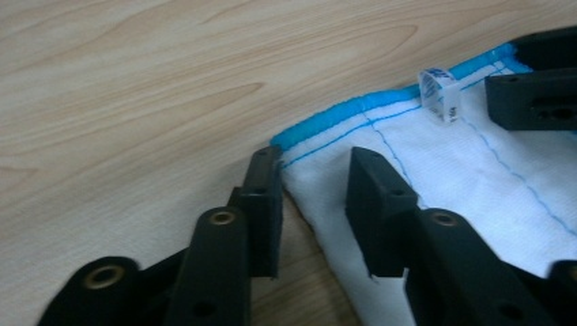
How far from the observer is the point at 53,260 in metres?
0.09

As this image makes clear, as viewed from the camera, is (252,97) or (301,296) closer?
(301,296)

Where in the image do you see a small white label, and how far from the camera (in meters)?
[440,95], 0.105 meters

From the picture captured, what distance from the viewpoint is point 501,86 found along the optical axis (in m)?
0.10

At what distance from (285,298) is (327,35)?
0.414 feet

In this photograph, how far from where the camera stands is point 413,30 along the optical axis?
164mm

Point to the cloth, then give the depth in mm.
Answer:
(464, 169), 104 mm

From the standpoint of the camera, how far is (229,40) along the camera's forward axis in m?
0.14

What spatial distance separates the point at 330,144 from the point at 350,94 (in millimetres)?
47

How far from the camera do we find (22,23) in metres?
0.13

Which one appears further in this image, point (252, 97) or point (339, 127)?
point (252, 97)

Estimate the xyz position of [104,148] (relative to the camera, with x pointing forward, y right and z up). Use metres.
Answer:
(0.111, -0.070, 0.006)

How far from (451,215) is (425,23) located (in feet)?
0.46

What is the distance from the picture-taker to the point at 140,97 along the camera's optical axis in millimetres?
123

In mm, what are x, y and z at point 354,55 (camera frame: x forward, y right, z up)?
(150, 33, 55)

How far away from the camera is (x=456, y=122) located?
11.5 cm

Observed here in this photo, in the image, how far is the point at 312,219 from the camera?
0.09 m

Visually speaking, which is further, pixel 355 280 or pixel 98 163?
pixel 98 163

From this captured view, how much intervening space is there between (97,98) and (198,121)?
0.139ft
